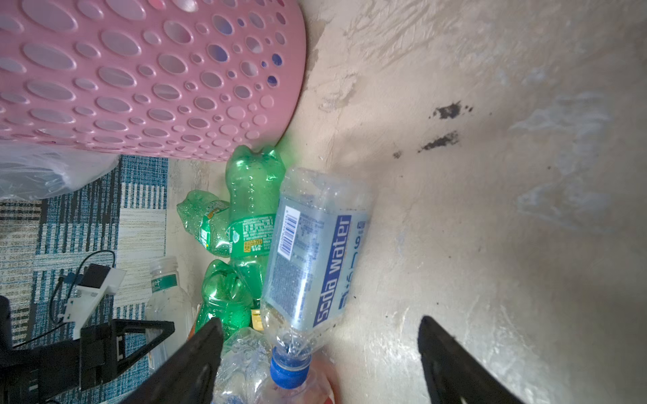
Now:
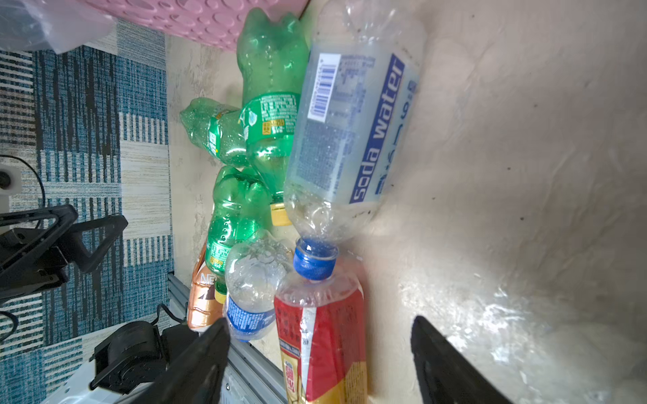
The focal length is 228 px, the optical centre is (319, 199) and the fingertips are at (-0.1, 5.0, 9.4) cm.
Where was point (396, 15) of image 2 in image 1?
[338, 194]
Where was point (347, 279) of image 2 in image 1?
[319, 388]
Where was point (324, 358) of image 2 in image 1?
out of view
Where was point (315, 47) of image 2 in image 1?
[283, 198]
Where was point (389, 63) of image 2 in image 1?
[336, 221]
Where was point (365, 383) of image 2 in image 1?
out of view
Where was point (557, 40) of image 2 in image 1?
[457, 211]
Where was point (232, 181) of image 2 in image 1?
[219, 278]
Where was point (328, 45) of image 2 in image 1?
[291, 201]
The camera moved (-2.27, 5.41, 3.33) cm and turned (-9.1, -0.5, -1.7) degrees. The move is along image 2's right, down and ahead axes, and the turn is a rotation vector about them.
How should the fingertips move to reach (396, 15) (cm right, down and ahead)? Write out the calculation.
Same point in image 1: (338, 194)
Lens distortion: small, but non-square pixels can throw off triangulation
Depth ≈ 11.1 cm
Right of the camera ≈ 3.8 cm
Down from the camera ≈ -8.4 cm
Offset = (right, down, depth) - fingertips = (3.8, -8.4, 11.1) - (-0.1, 5.0, 9.4) = (3.9, -13.4, 1.7) cm
If I closed now, would that point be between the fingertips? no
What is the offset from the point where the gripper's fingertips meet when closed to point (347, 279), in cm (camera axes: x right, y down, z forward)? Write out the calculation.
Same point in image 1: (319, 388)
Lens distortion: small, but non-square pixels can throw off triangulation
Depth ≈ 16.5 cm
Right of the camera ≈ 2.0 cm
Down from the camera ≈ 5.4 cm
Offset = (right, down, depth) - fingertips = (2.0, 5.4, 16.5) - (-0.1, 5.0, 9.4) = (2.1, 0.4, 7.1) cm
If I closed now, would that point be between the fingertips? no
